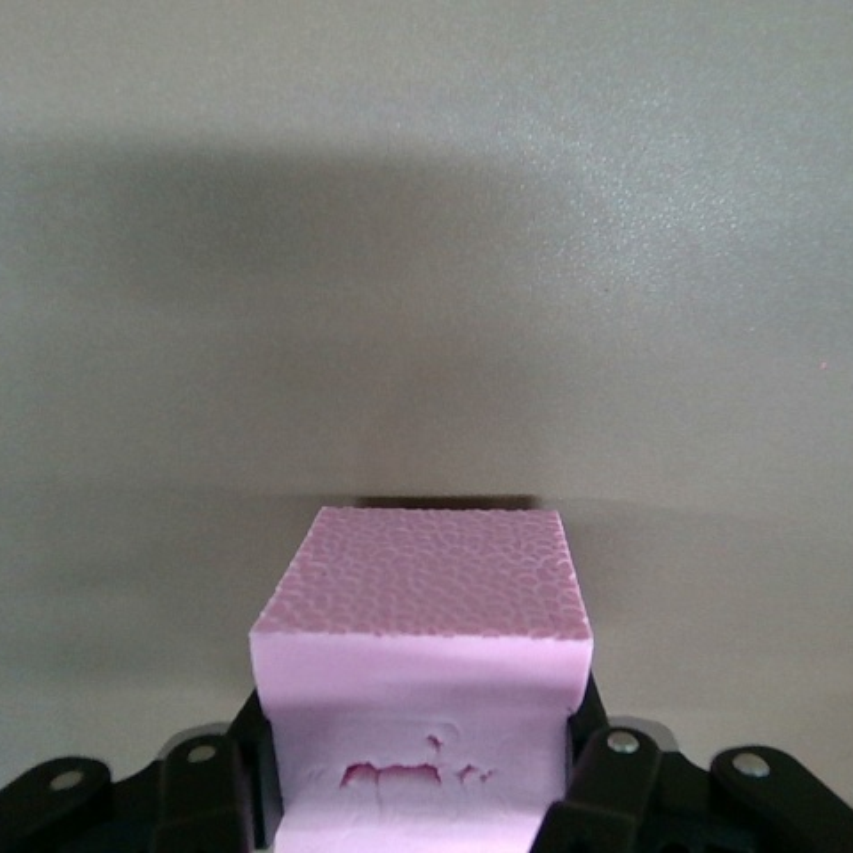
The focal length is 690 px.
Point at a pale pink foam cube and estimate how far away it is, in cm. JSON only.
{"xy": [422, 640], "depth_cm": 11.7}
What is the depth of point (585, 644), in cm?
11.8
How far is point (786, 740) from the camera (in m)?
0.212
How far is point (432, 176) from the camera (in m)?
0.160
